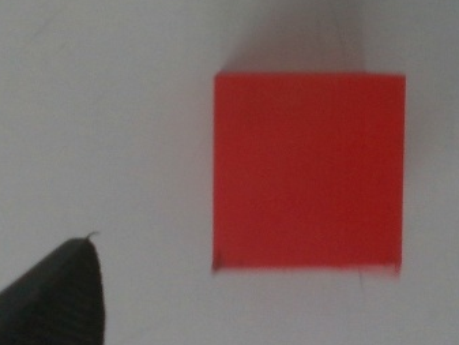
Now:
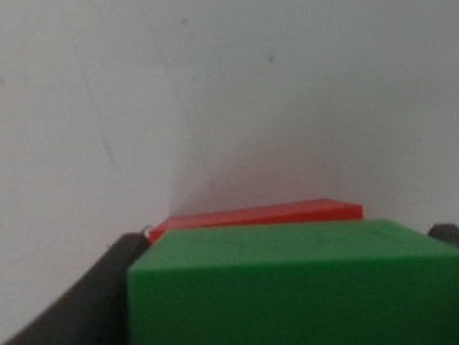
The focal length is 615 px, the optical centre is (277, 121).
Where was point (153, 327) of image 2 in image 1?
on the gripper
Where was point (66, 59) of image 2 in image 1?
out of view
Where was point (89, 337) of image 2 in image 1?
on the gripper
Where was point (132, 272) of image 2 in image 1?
on the gripper
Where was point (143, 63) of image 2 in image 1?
out of view
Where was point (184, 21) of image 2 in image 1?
out of view
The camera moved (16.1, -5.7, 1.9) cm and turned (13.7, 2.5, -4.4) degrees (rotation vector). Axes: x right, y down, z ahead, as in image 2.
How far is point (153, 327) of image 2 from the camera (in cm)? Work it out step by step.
In image 1: it moves with the camera, so can't triangulate
Depth by eye ≈ 8.6 cm
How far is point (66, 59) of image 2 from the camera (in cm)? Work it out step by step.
In image 1: out of view, so can't triangulate
Depth by eye ≈ 18.8 cm
